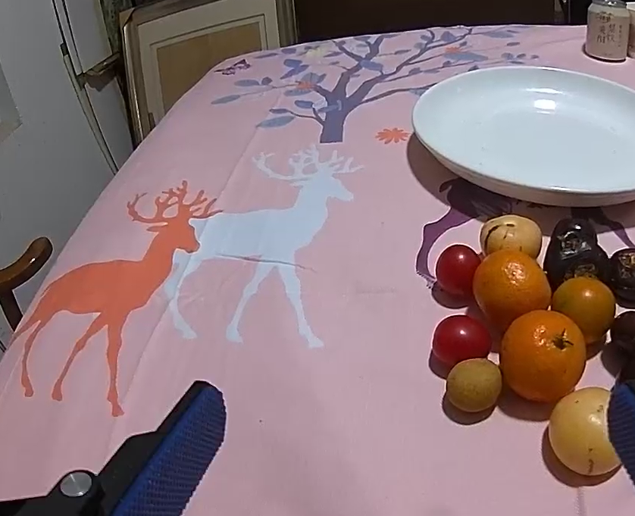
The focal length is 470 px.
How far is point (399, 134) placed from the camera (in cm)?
45.4

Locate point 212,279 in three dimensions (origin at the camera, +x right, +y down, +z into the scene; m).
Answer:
(-0.078, 0.016, 0.337)

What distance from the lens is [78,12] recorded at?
1.30 m

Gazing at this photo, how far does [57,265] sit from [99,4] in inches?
57.68

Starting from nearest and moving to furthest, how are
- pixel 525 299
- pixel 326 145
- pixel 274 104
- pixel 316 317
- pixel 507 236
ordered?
pixel 525 299, pixel 507 236, pixel 316 317, pixel 326 145, pixel 274 104

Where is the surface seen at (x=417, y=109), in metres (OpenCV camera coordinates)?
(0.090, -0.138, 0.410)

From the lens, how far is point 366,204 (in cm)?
37.4

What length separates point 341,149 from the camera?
0.45 metres

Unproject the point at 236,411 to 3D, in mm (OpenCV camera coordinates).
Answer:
(-48, 85, 250)

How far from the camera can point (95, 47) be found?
56.03 inches

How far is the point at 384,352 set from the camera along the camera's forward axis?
26.4cm

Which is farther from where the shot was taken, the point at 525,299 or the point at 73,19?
the point at 73,19

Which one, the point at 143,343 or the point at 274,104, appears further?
the point at 274,104

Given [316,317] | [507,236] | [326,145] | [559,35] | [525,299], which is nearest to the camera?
[525,299]

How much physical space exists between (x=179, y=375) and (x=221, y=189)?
0.20m

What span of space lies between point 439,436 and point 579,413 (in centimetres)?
7.1

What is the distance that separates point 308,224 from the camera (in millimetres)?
367

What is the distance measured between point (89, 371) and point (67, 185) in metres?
1.33

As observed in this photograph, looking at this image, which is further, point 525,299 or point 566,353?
point 525,299

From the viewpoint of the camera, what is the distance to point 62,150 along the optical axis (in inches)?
53.33

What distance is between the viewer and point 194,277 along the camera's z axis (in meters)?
0.34

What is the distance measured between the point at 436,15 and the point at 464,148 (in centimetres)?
114.9

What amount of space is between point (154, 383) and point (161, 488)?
206 millimetres
